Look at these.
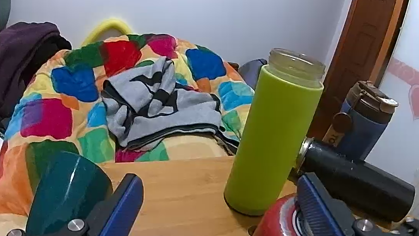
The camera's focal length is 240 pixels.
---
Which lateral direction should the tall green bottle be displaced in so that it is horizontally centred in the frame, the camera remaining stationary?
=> Left.
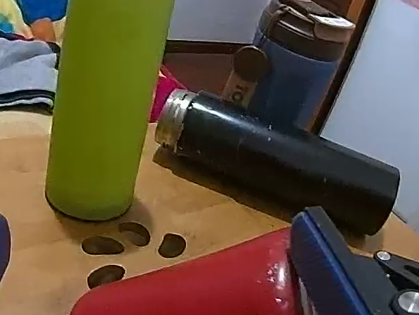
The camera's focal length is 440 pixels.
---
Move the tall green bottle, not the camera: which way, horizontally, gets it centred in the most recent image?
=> Right.
